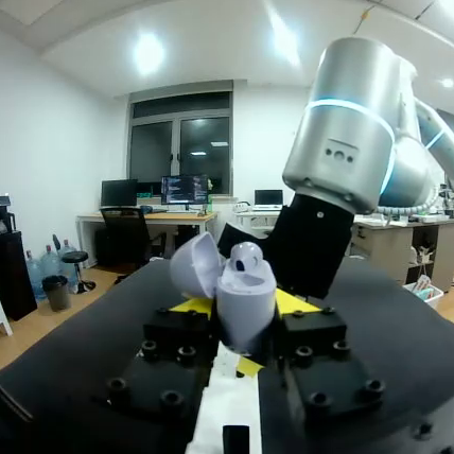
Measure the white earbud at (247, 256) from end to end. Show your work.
True span ≈ 1.6 cm
Edges: (230, 255), (262, 258)
Span in the image = sqrt((262 - 230)^2 + (258 - 255)^2) = 32 px
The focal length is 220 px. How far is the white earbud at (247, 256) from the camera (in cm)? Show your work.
Depth = focal length * true span / span in the image = 220 * 1.6 / 32 = 11.0 cm
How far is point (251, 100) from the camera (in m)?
2.823
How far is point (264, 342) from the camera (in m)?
0.094
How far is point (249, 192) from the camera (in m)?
2.864
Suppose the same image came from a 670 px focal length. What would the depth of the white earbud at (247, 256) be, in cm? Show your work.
Depth = focal length * true span / span in the image = 670 * 1.6 / 32 = 33.5 cm
